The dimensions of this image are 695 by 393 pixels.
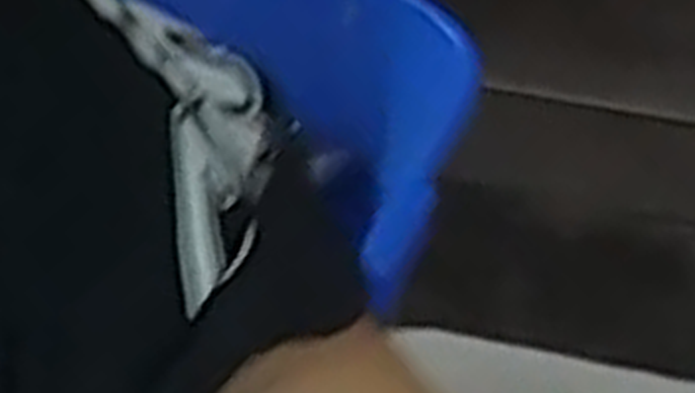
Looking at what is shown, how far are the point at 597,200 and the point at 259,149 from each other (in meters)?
1.841

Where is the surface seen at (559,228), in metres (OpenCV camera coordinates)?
(0.308, 0.046, 2.202)

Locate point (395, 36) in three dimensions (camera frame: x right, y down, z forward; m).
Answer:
(0.029, -0.097, 0.915)

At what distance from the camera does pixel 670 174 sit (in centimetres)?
212.8

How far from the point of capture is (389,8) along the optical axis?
0.914m

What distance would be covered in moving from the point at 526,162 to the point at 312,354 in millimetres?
1948

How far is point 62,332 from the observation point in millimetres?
315

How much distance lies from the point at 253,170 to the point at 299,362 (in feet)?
0.188

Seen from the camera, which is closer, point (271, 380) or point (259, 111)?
point (271, 380)

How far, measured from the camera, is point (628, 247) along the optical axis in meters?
2.094

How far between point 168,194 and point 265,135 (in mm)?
61

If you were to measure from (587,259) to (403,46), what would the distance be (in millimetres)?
1271

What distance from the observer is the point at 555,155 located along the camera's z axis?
7.444 ft

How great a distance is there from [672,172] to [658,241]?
11.8 centimetres

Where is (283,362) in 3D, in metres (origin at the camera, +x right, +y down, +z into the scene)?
(-0.015, 0.039, 0.357)

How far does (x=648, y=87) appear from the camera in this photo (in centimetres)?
222.3

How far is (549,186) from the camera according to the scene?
225.4cm

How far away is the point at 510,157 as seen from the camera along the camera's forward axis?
230.8 centimetres

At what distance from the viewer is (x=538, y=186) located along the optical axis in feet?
7.434
